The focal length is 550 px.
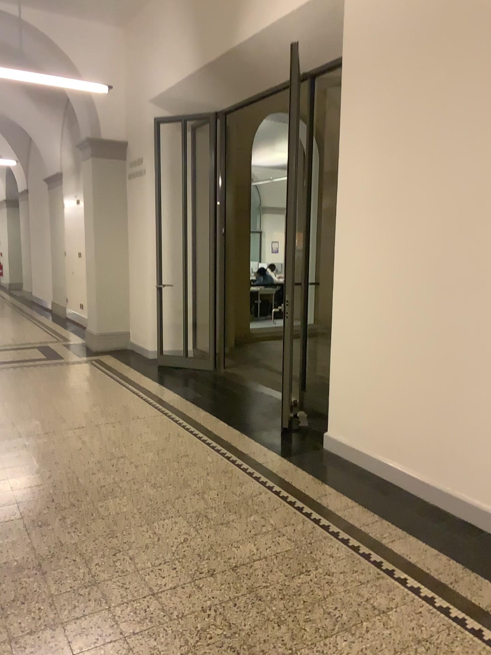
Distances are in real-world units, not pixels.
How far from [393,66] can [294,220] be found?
137 cm

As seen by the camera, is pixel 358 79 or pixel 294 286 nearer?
pixel 358 79

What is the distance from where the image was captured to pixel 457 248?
3.12m

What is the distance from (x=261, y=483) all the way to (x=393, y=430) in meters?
0.95

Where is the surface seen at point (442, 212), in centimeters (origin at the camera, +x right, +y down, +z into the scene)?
(115, -63, 318)

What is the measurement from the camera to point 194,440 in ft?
14.4

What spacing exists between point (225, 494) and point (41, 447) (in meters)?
1.58

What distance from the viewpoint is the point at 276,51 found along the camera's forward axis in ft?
15.5

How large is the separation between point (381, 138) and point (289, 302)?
1.47 m

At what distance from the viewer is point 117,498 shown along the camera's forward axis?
11.0ft

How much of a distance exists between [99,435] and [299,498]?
72.5 inches

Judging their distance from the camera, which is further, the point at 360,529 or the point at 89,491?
the point at 89,491

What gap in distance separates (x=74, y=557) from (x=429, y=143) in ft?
9.82

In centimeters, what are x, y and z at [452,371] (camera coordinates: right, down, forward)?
(122, 30, 320)

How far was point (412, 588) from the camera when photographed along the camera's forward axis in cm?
250

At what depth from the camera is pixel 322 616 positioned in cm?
231

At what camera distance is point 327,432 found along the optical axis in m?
4.28

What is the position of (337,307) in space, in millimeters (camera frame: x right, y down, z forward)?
(686, -98, 4023)

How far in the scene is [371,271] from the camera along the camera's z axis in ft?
12.3

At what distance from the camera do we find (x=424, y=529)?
302cm

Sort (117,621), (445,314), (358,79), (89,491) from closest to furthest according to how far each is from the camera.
1. (117,621)
2. (445,314)
3. (89,491)
4. (358,79)

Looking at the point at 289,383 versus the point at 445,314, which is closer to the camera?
the point at 445,314

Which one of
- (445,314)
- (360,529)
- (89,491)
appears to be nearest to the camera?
(360,529)
